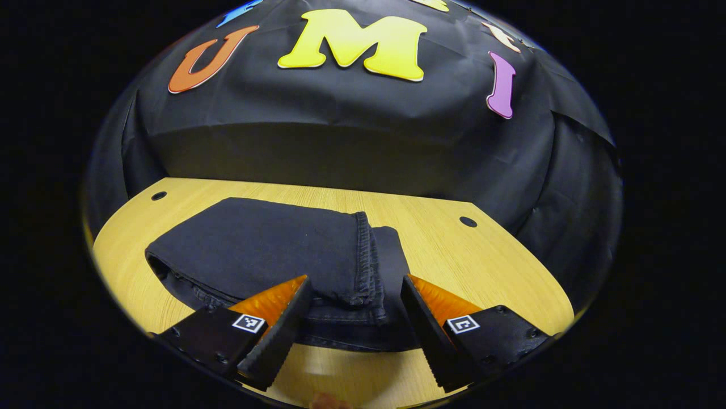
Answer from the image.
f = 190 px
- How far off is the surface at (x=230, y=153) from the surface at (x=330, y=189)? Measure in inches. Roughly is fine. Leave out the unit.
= 11
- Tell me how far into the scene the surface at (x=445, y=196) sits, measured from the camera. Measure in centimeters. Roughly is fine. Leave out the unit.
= 51
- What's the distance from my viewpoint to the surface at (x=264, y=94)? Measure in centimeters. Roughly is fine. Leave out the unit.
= 29
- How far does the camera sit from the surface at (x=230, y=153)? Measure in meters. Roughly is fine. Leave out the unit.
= 0.35
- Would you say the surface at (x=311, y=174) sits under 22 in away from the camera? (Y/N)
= Y
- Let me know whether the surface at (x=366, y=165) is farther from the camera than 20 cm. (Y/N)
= Y
